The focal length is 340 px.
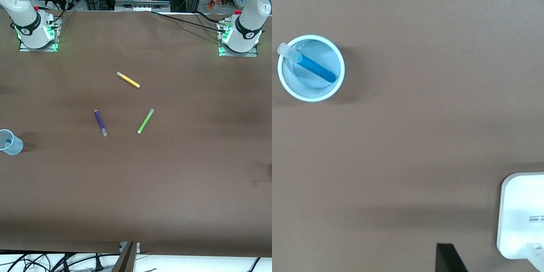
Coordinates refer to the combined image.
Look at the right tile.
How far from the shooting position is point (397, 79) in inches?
22.43

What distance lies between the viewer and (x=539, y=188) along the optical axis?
0.648 meters

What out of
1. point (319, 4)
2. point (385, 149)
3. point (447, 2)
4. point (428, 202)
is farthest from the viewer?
point (428, 202)

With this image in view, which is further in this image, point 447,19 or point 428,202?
point 428,202

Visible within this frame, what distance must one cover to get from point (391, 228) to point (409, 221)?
0.038 metres

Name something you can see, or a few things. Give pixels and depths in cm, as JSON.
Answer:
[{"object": "blue marker", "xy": [312, 66], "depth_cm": 48.4}]

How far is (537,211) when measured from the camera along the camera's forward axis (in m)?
0.661

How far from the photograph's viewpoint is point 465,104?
23.66 inches

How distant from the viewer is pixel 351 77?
555 mm

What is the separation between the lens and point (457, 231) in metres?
0.665

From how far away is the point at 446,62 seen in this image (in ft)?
1.889

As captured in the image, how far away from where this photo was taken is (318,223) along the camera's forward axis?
615 mm

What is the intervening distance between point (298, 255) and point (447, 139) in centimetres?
35.0

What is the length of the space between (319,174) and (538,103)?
0.399m

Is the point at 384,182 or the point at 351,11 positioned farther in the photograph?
the point at 384,182

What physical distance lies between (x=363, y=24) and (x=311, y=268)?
45.5 centimetres

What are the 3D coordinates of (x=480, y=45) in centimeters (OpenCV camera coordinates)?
(11.7, -14.9, 57.8)

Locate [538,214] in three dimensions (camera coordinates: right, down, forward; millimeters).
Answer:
(233, 143, 662)
